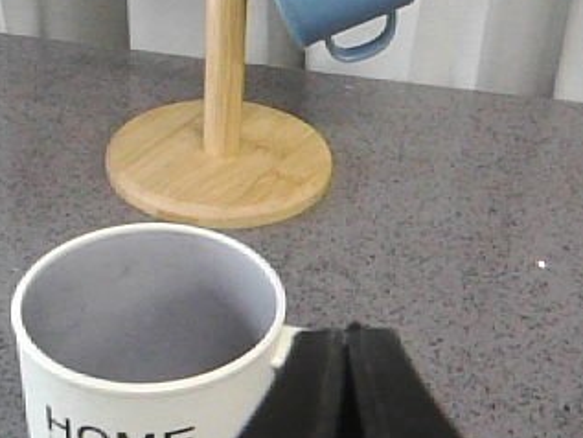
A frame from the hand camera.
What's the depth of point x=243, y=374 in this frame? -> That's 26.9 cm.
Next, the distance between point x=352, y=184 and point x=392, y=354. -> That's roughly 43.5 cm.
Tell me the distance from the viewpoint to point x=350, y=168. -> It's 55.4 cm away.
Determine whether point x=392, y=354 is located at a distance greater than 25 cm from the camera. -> Nope.
